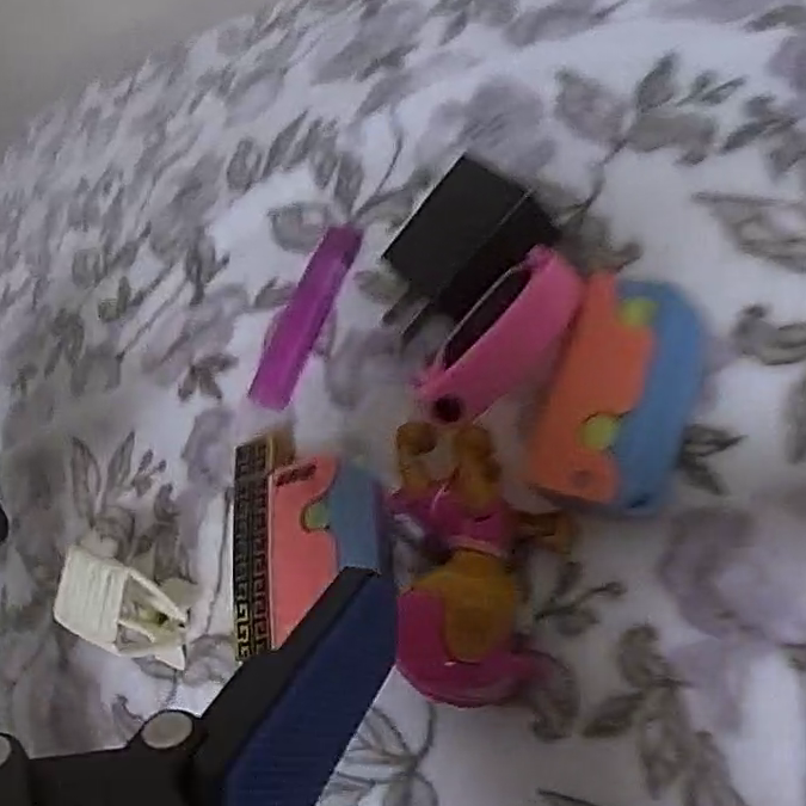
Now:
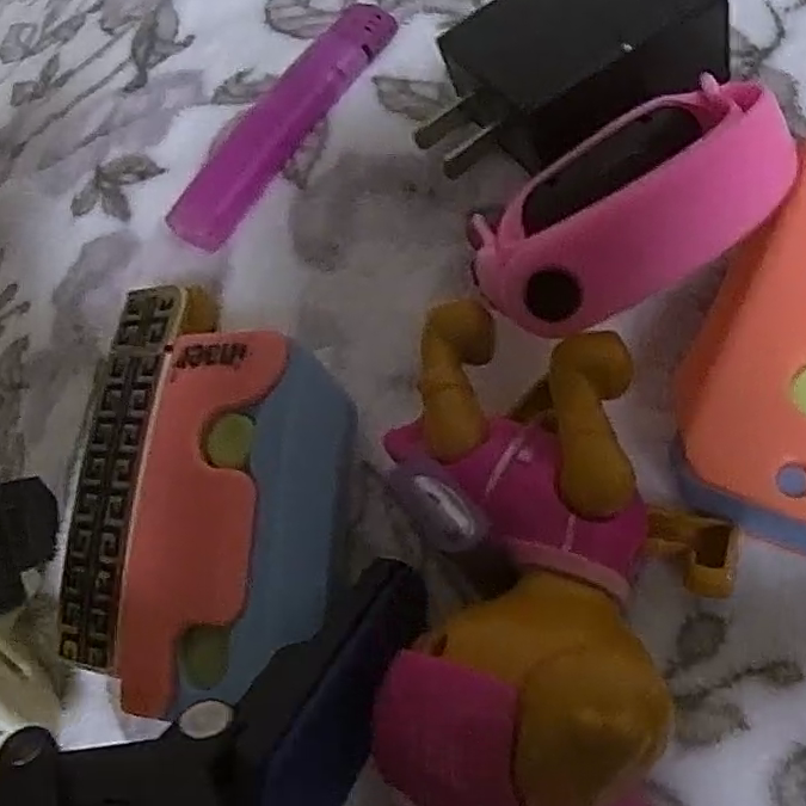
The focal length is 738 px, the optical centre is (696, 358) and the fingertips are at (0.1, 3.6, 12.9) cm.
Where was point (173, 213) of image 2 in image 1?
[251, 389]
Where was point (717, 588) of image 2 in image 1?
[568, 545]
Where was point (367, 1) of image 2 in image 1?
[339, 219]
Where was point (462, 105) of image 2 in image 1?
[406, 295]
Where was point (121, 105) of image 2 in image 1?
[192, 316]
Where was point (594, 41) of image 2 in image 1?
[462, 244]
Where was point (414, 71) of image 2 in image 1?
[379, 266]
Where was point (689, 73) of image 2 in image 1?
[526, 245]
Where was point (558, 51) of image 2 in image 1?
[444, 255]
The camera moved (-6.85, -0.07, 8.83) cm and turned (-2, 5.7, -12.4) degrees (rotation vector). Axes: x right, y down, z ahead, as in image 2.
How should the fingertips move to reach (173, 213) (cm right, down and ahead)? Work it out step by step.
Same point in image 1: (251, 389)
Lens distortion: too large to triangulate
Estimated depth: about 14.3 cm
Right of the camera: about -12.7 cm
Down from the camera: about -3.5 cm
From the fingertips = (right, down, depth) - fingertips = (-12.7, -3.5, 14.3) - (0.1, 3.6, 12.9) = (-12.8, -7.1, 1.4) cm
Between the fingers? no
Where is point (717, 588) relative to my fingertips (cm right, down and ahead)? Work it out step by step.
Same point in image 1: (568, 545)
Lens distortion: small
Without the rotation = (568, 545) rotated by (2, -5.7, 12.4) degrees = (457, 482)
Disparity in x = 457 - 717 = -260 px
Pixels from centre = 457 - 696 = -239 px
Depth = (focal length * move right - pixels from centre * move ahead) / disparity = (738 * (-6.85) - (-239) * 8.83) / (-260) = (-5055.3 - (-2110.37)) / (-260) = -2944.93 / (-260) = 11.3 cm
Right of the camera: about 0.3 cm
Down from the camera: about 3.7 cm
From the fingertips = (right, down, depth) - fingertips = (0.3, 3.7, 11.3) - (0.1, 3.6, 12.9) = (0.2, 0.1, -1.6) cm
Between the fingers? yes
